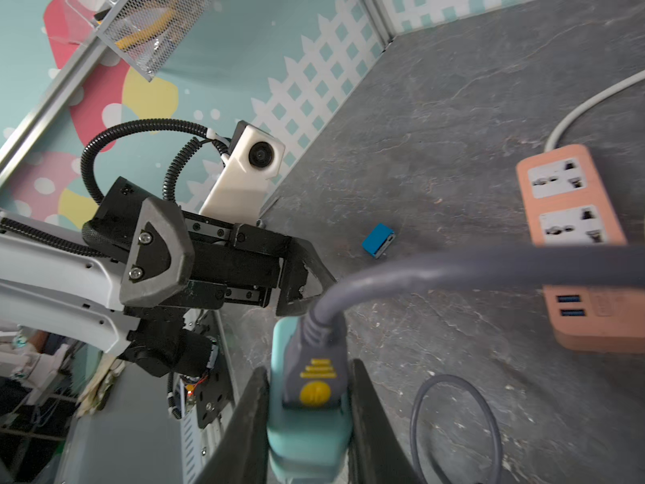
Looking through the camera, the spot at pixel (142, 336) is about 340 mm away.
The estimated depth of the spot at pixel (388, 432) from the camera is 59 mm.
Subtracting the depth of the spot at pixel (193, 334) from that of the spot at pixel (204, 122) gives 172 mm.
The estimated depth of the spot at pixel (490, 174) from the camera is 331 mm.
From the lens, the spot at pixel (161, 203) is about 167 mm away.
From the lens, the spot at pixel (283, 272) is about 253 mm away.
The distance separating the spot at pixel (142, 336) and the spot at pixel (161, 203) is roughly 258 mm.
